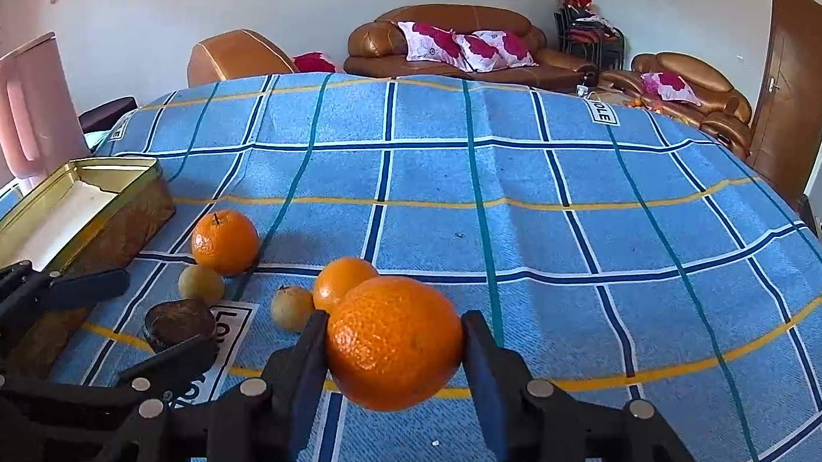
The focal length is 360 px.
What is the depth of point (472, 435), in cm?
13.4
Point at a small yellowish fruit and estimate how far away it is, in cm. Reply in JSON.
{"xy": [291, 305], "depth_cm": 17.3}
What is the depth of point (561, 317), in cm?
18.2
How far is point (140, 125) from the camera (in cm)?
36.9
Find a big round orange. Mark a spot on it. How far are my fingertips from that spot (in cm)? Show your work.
Where the fingertips would meet: at (396, 325), depth: about 12.9 cm
Big round orange: at (342, 274), depth: about 17.4 cm
Ahead = object depth - fingertip depth = 17.4 - 12.9 = 4.5 cm
Right of the fingertips: about -2.6 cm
Down from the fingertips: about -1.3 cm
Distance = sqrt(ahead^2 + right^2 + down^2) = sqrt(4.5^2 + (-2.6)^2 + (-1.3)^2) = 5.4 cm
